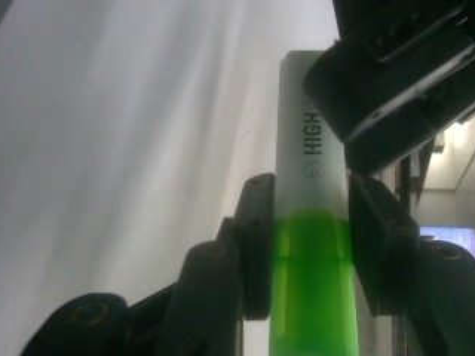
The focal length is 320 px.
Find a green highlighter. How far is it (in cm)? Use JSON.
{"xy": [312, 313], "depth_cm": 7.0}
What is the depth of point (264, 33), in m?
0.229
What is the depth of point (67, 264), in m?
0.092
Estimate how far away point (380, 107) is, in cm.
8.0
